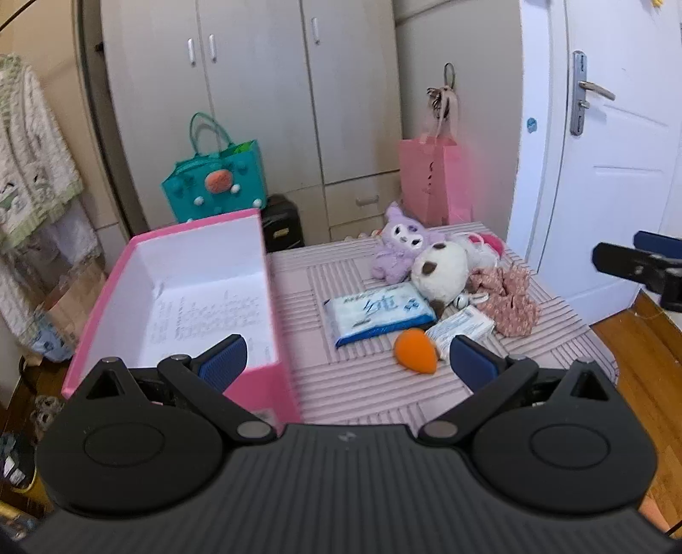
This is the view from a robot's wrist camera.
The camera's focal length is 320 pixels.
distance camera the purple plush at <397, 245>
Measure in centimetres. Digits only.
44.1
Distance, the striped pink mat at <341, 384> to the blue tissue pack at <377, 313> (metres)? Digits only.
0.099
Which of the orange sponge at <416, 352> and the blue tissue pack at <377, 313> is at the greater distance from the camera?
blue tissue pack
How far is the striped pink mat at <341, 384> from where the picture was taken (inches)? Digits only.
12.4
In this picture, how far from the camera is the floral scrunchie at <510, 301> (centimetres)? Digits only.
36.2
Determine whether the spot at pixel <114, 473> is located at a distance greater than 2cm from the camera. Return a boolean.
true
